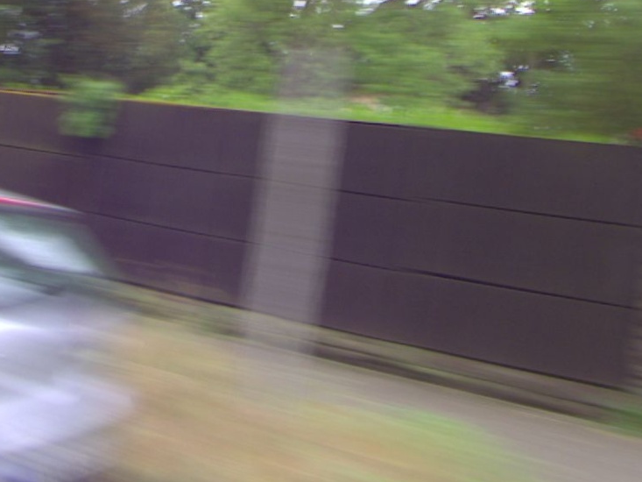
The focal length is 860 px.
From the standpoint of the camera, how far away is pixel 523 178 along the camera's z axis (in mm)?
7614

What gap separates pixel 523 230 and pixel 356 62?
13264 millimetres

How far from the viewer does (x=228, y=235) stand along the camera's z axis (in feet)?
28.0

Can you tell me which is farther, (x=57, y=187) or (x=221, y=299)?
(x=57, y=187)

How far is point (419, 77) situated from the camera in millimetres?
19499

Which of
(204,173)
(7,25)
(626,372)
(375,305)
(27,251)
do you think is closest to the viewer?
(27,251)

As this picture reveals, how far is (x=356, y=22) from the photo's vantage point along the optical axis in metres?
23.9

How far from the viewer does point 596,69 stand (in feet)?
26.2

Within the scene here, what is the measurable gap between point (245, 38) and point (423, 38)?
4332mm

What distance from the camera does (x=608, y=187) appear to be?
7.40 meters

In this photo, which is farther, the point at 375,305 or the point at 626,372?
the point at 375,305

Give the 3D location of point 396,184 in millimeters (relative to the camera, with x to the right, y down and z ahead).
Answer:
(636, -487, 7924)

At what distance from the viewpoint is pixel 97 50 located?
13495 millimetres

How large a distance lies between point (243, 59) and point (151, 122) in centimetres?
1235

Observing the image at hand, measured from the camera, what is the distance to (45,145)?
9.29 meters

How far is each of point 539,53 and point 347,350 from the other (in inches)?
145

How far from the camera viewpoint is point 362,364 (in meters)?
8.01

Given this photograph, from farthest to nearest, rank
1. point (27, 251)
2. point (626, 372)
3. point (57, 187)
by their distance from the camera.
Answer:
point (57, 187)
point (626, 372)
point (27, 251)

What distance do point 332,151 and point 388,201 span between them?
0.69 m

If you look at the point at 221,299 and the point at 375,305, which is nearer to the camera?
the point at 375,305

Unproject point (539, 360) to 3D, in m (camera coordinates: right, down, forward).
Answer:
(1.70, 0.91, 7.54)

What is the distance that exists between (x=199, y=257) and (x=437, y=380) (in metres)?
2.51

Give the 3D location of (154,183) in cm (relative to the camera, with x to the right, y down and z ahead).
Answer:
(-171, -56, 877)
